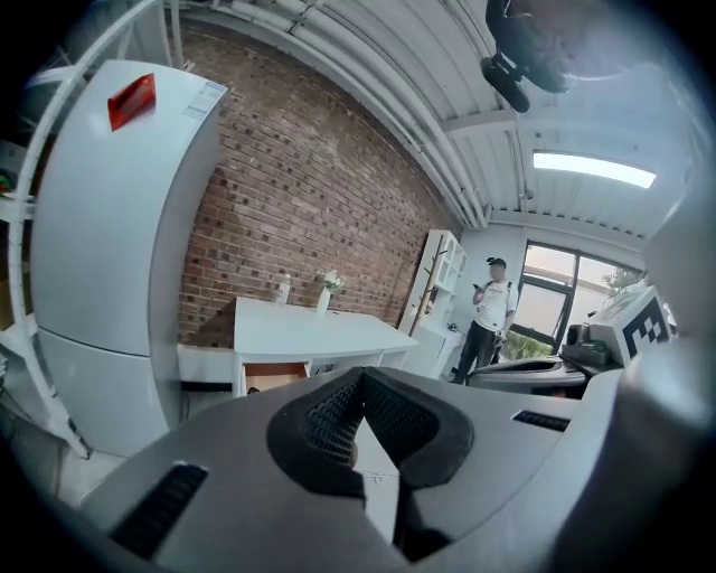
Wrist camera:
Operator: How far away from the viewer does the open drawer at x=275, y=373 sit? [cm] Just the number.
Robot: 69.3
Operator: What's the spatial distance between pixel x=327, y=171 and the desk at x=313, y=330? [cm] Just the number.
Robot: 108.7
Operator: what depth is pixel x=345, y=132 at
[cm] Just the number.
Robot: 105.4
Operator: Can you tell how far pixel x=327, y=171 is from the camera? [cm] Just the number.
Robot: 107.8
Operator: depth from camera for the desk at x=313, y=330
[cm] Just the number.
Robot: 88.5
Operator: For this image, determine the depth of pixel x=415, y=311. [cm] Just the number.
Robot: 159.4
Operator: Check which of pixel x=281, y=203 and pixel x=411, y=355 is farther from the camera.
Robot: pixel x=411, y=355
